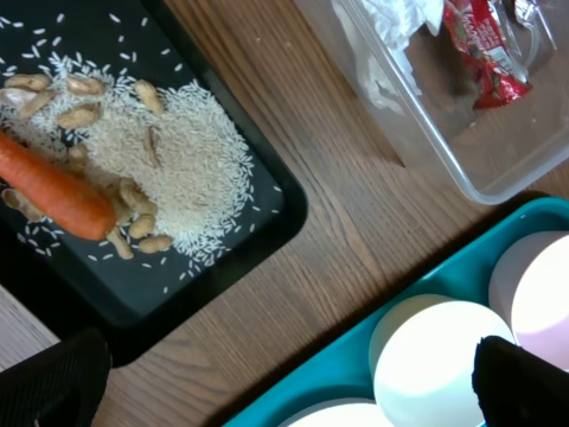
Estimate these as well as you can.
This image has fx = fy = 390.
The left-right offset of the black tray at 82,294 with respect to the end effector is 156mm left.
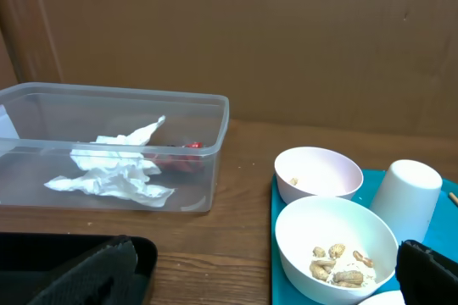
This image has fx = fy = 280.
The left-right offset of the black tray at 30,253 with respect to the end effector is 217mm left.
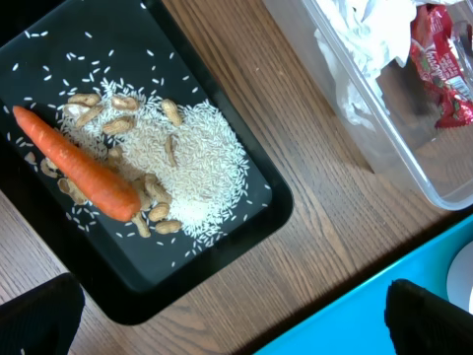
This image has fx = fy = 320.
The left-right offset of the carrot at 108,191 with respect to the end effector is 104mm left.
